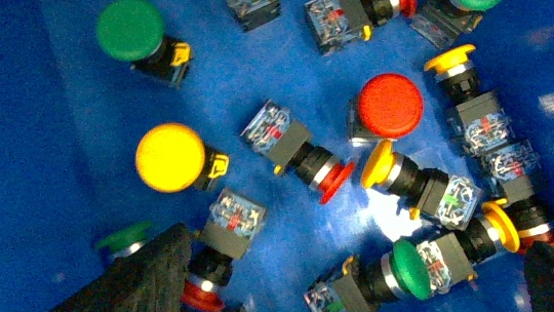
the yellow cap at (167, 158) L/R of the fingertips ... left
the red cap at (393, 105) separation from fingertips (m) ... 0.148
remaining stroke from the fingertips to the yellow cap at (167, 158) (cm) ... 12.1
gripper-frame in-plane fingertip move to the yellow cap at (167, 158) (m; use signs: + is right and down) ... [-0.094, 0.048]
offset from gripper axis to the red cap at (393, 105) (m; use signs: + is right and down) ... [0.034, 0.025]
